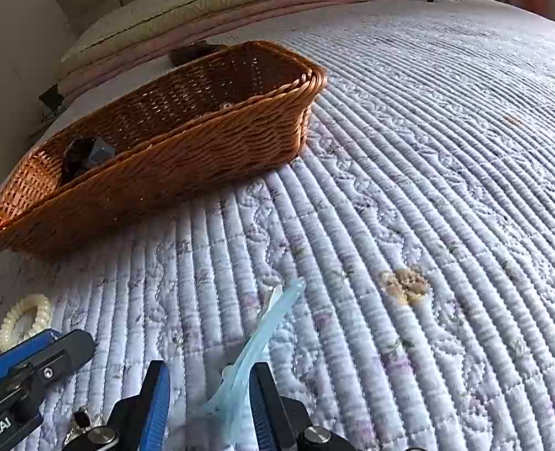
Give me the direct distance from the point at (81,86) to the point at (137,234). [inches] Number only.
42.6
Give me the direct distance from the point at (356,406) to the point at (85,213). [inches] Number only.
8.0
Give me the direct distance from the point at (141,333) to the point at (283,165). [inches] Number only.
6.0
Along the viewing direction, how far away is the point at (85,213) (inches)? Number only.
8.1
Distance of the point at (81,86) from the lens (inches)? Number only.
39.1
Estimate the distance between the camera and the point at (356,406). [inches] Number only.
4.5
